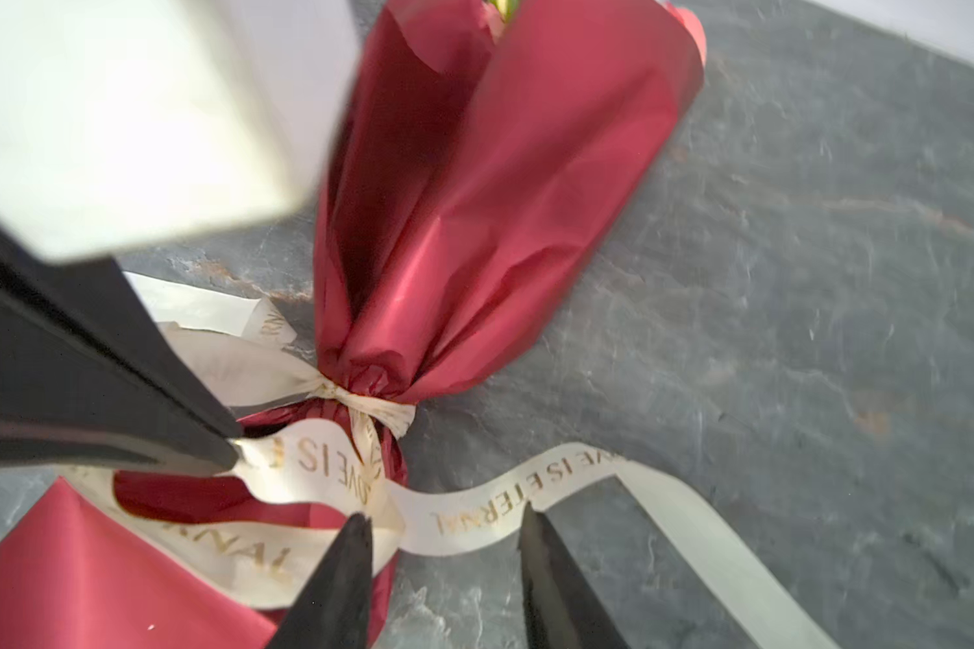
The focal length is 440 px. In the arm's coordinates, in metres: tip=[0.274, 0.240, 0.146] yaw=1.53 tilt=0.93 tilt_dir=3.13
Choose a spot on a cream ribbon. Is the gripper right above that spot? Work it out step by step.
Cream ribbon: pixel (489, 507)
Going straight down, the gripper lands at: (452, 527)
Error right in the image ≈ 0.019 m
Error up in the image ≈ 0.008 m
Image right, in the arm's axes = (cos(yaw), sin(yaw)) = (cos(1.53), sin(1.53)) = (0.041, 0.999)
Image up, in the arm's axes = (-sin(yaw), cos(yaw)) = (-0.999, 0.041)
Move = error right × image right + error up × image up = 0.019 × (0.041, 0.999) + 0.008 × (-0.999, 0.041) = (-0.007, 0.019) m
Goal = tip + move = (0.274, 0.240) + (-0.007, 0.019) = (0.267, 0.259) m
Length of the move = √((-0.007)² + 0.019²) = 0.02025 m
Lined up (within 0.02 m)? 0.02025 ≥ 0.02, so no
